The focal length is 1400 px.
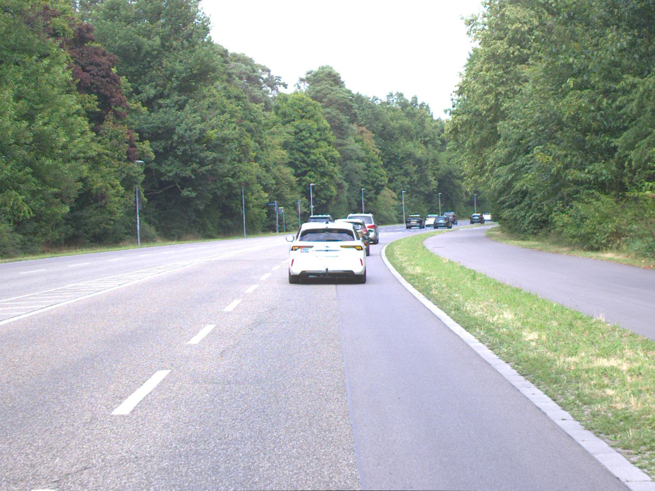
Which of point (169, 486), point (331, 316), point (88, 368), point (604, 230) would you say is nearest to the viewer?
point (169, 486)

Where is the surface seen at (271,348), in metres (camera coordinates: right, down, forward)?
(-0.64, 1.17, 16.01)

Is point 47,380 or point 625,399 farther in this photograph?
point 47,380

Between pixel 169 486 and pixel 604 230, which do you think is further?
pixel 604 230

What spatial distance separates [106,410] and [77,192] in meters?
62.8

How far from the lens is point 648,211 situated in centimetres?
4344

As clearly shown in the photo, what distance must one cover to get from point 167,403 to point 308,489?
3672 mm

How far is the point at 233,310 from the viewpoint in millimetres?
22382

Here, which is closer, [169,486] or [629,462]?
[169,486]

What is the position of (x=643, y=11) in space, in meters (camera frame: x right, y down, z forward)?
(10.49, -7.73, 46.40)

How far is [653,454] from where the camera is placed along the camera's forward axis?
893cm

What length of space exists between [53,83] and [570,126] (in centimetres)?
2903

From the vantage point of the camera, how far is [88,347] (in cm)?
1623

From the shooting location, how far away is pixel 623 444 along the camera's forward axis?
30.7 feet

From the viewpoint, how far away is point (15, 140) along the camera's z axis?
2539 inches

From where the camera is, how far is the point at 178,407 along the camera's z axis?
11.1 meters

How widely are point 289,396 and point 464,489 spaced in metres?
4.06

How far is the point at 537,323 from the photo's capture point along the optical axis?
18.8 meters

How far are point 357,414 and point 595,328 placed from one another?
24.3 feet

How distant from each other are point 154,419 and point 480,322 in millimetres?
9365

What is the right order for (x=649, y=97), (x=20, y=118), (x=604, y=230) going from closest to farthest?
(x=649, y=97)
(x=604, y=230)
(x=20, y=118)

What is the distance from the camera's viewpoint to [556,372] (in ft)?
43.5

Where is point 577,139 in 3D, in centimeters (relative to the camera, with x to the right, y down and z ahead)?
(855, -359, 4778)
